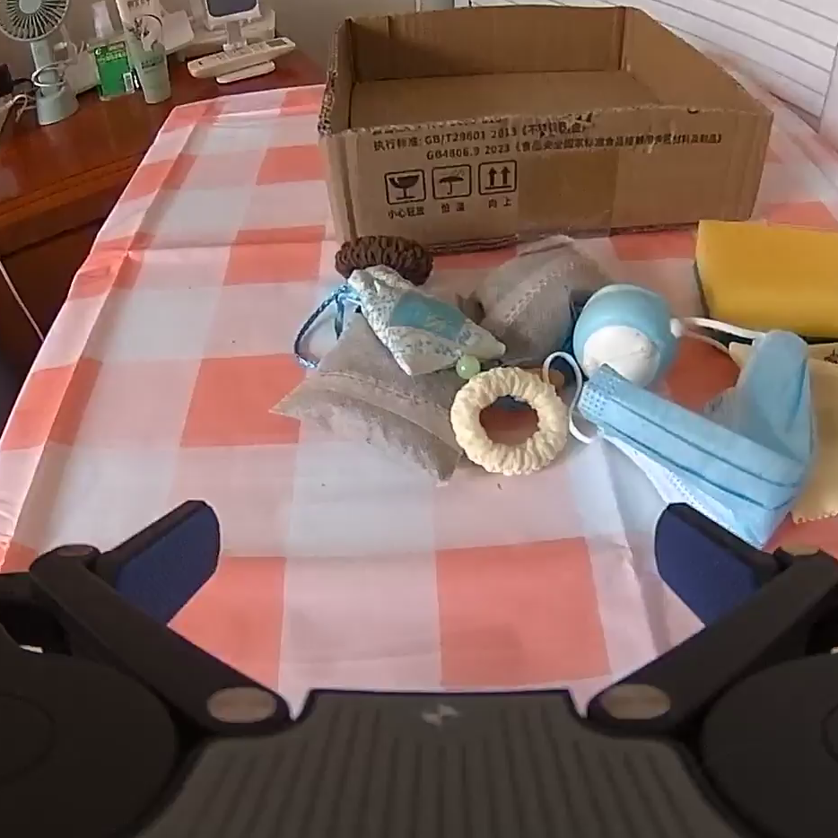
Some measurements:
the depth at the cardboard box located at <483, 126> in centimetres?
32.0
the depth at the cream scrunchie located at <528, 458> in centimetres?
25.6
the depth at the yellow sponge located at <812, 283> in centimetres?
29.4
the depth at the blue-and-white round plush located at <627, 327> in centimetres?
26.5
